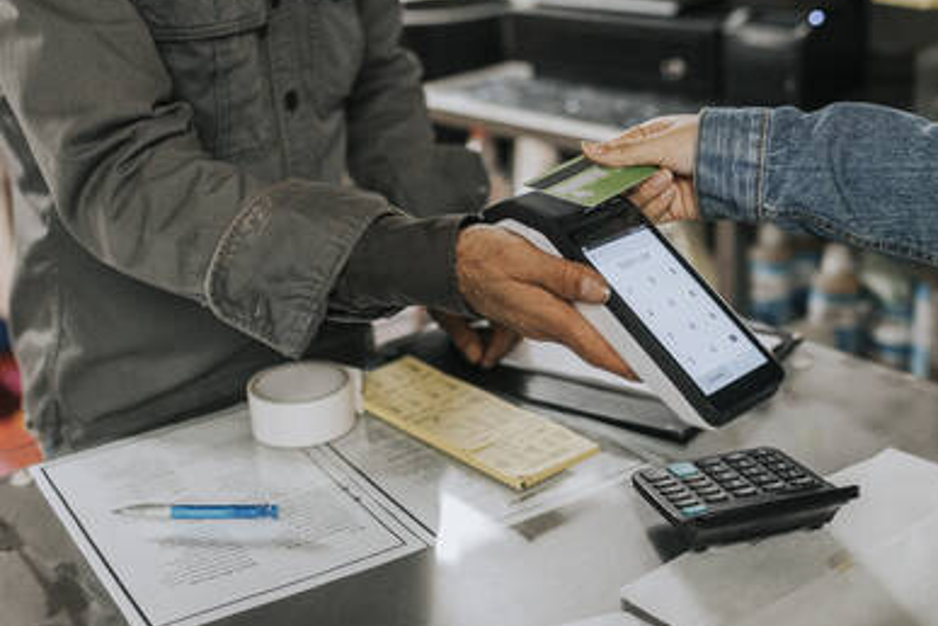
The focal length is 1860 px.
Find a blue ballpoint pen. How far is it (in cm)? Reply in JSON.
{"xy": [197, 510], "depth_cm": 136.1}
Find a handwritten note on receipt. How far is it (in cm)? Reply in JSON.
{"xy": [471, 423], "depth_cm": 149.3}
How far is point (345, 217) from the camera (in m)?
1.446
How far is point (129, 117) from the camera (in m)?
1.476
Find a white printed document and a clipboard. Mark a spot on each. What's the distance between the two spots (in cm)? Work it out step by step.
White printed document: at (219, 549), depth ~ 133.1 cm
Clipboard: at (570, 391), depth ~ 156.1 cm
Difference in the image plane ~ 26.7 cm
Depth difference = 156.1 - 133.1 = 23.0 cm
Distance = sqrt(difference in the image plane**2 + depth difference**2) = sqrt(26.7**2 + 23.0**2) = 35.2 cm
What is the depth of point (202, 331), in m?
1.632
